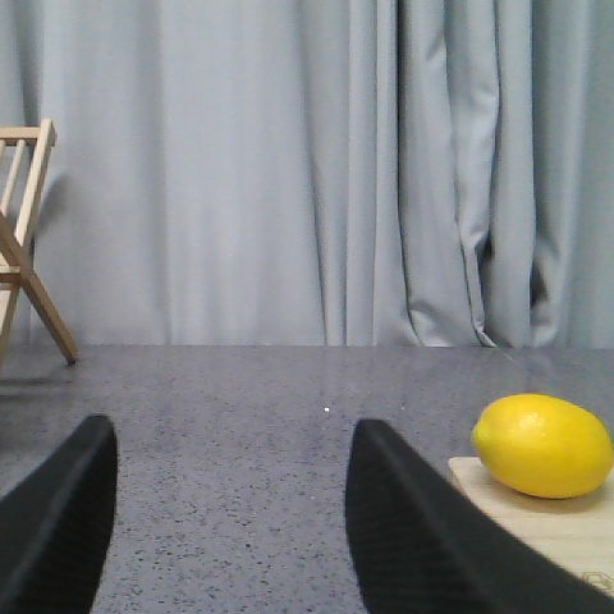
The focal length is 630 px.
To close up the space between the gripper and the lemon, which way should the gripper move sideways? right
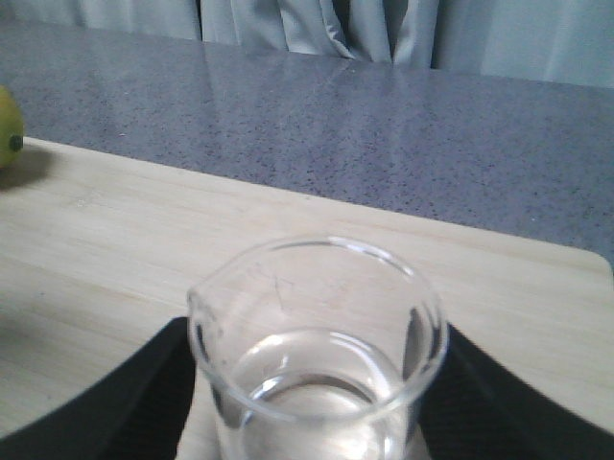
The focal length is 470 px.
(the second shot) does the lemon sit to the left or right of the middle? left
